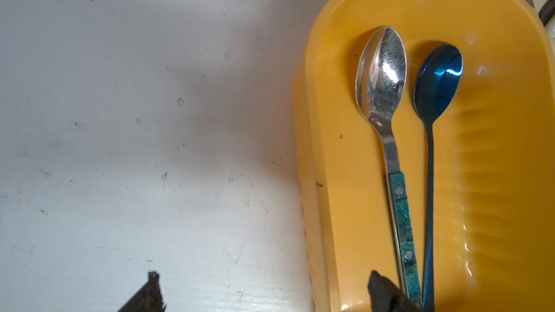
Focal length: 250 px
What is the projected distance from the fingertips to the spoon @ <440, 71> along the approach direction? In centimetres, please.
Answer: 13.2
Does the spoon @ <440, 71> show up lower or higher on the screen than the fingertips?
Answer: higher
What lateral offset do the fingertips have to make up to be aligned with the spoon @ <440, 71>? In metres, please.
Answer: right by 0.133
